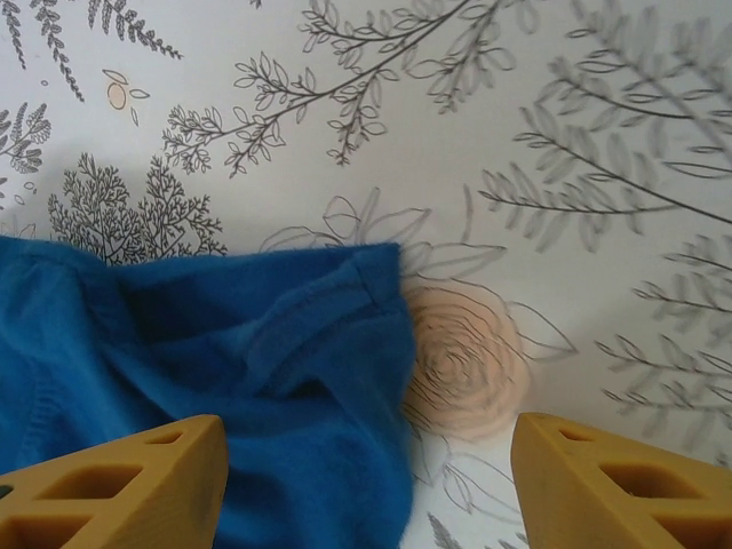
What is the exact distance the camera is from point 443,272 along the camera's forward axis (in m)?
0.10

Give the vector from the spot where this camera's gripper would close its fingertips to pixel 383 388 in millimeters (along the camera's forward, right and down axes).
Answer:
(9, 3, -8)

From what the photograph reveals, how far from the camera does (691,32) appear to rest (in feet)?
0.23

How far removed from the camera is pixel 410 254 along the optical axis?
10.0 centimetres

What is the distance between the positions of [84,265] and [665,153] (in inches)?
5.32

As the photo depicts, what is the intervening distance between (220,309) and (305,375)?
0.04 meters

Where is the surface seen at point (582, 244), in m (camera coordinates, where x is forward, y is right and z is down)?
(0.084, 0.040, -0.005)

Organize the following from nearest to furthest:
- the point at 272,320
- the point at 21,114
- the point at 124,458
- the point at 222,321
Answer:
the point at 124,458, the point at 272,320, the point at 222,321, the point at 21,114

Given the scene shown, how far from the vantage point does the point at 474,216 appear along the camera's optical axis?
9.2 cm

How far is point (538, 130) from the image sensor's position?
8.2 cm

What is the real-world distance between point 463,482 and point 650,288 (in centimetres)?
6.3

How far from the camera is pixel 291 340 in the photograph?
0.323ft

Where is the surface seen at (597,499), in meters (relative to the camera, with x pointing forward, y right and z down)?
(0.062, 0.032, 0.032)

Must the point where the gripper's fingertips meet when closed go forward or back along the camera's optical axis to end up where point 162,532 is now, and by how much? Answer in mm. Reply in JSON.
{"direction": "back", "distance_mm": 26}

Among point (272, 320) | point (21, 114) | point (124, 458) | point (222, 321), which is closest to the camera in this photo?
point (124, 458)

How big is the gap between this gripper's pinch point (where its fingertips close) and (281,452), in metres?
0.02

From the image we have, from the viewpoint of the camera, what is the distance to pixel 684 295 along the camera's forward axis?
0.08 metres

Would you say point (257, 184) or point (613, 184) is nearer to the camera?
point (613, 184)

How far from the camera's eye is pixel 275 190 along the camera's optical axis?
0.11 m

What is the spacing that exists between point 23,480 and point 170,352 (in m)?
0.05

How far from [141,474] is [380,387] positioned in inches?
2.00

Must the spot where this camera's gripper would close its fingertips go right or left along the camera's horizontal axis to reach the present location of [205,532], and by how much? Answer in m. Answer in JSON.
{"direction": "left", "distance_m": 0.031}

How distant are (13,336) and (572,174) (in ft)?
0.44

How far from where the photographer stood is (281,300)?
0.324 feet

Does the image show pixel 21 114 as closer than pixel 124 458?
No

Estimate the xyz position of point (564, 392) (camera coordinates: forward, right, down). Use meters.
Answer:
(0.093, 0.041, 0.025)

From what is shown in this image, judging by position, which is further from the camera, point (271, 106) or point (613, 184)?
point (271, 106)
